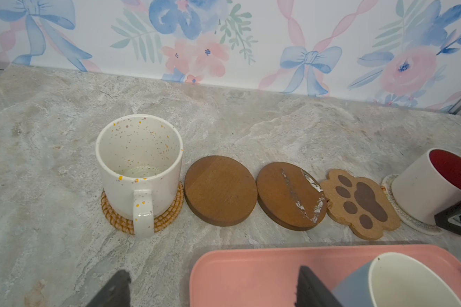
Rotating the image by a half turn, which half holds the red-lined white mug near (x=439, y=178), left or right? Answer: left
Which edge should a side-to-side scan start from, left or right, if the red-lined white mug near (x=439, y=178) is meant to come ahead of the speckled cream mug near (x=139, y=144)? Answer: right
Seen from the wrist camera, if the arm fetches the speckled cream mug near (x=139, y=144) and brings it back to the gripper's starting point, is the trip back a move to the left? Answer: no
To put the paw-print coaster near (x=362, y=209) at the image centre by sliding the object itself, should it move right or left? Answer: left
